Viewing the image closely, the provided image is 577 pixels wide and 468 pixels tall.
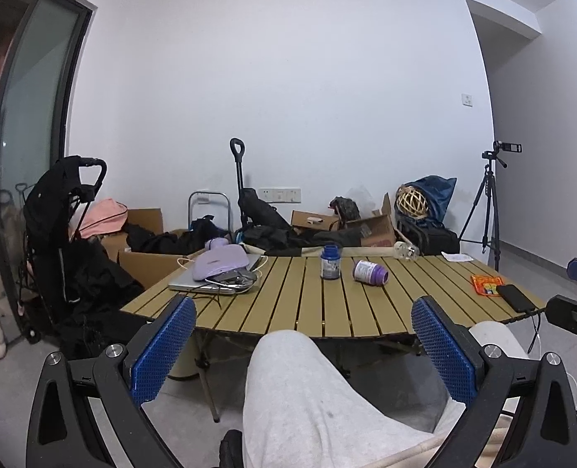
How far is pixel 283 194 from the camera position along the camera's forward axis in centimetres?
151.7

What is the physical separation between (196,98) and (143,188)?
722 millimetres

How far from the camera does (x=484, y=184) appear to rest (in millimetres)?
1145

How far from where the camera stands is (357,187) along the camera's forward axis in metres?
1.393

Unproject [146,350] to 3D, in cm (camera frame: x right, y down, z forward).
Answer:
(-5.0, 4.1, 7.3)

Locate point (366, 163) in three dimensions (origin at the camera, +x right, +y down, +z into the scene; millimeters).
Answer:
(457, -415, 1411)

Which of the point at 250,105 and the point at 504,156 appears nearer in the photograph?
the point at 250,105

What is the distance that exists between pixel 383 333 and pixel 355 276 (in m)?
0.276

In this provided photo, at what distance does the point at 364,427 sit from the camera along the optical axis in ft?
0.763

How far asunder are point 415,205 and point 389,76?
0.834 metres

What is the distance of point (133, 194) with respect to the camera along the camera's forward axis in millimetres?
1597

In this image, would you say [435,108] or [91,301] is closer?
[91,301]

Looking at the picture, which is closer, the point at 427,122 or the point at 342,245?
the point at 342,245

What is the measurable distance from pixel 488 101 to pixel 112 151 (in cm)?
282.2

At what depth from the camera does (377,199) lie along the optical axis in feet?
4.730

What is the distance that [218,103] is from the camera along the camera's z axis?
1.417 metres

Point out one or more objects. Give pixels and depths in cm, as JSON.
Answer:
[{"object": "table", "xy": [305, 290], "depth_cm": 70.2}, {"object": "tipped purple cup", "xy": [370, 272], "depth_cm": 70.1}, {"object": "trouser leg", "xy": [301, 394], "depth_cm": 28.5}]

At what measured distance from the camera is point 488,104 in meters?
1.229
